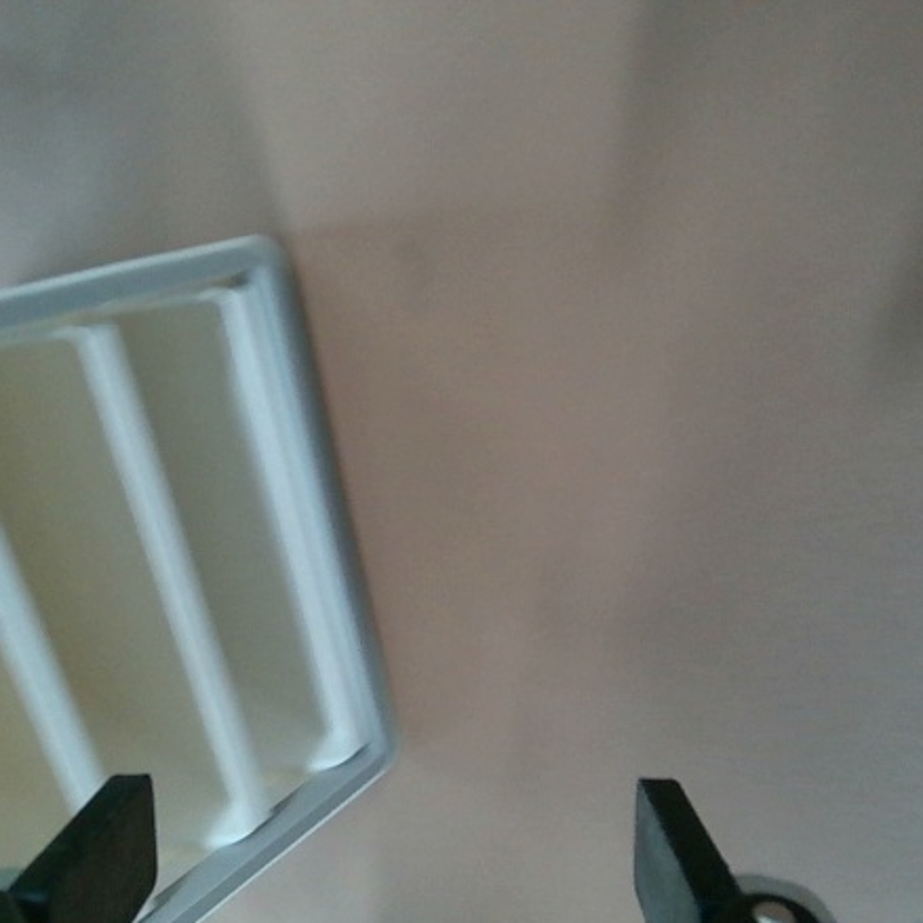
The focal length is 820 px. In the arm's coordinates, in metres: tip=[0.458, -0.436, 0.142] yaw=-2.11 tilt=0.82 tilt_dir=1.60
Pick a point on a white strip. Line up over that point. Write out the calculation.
White strip: pixel (100, 346)
Spot straight below the gripper: (725, 539)
Error right in the image ~ -0.221 m
Error up in the image ~ 0.044 m
Image right, in the arm's axes = (cos(yaw), sin(yaw)) = (cos(-2.11), sin(-2.11)) = (-0.513, -0.858)
Image up, in the arm's axes = (-sin(yaw), cos(yaw)) = (0.858, -0.513)
Move = error right * image right + error up * image up = -0.221 * (-0.513, -0.858) + 0.044 * (0.858, -0.513) = (0.151, 0.167) m
Target = tip + move = (0.458, -0.436) + (0.151, 0.167) = (0.609, -0.269) m
Distance to move = sqrt(0.151**2 + 0.167**2) = 0.225 m
Lined up before the move (within 0.02 m)? 0.225 >= 0.02, so no
